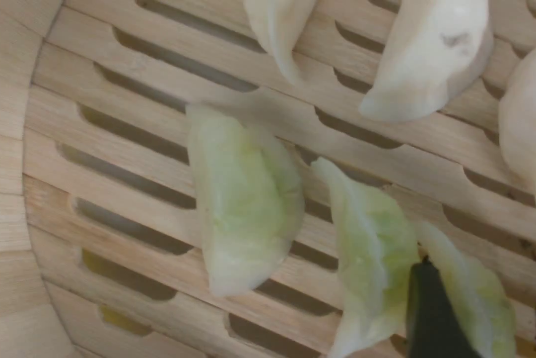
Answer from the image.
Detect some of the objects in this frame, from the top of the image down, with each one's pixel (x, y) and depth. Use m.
- white dumpling: [277, 25]; 0.127 m
- white dumpling: [435, 49]; 0.120 m
- white dumpling: [250, 199]; 0.120 m
- white dumpling: [377, 246]; 0.117 m
- white dumpling: [481, 306]; 0.114 m

